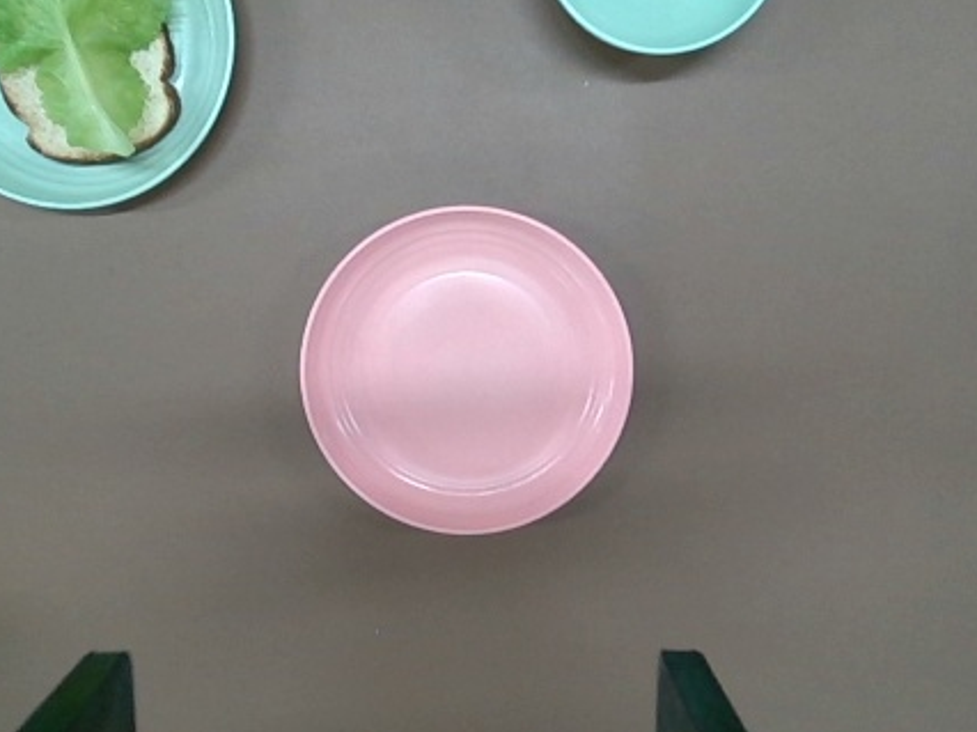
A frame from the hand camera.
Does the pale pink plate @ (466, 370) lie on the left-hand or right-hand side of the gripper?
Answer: Right
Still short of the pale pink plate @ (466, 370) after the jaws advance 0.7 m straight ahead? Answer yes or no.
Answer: No
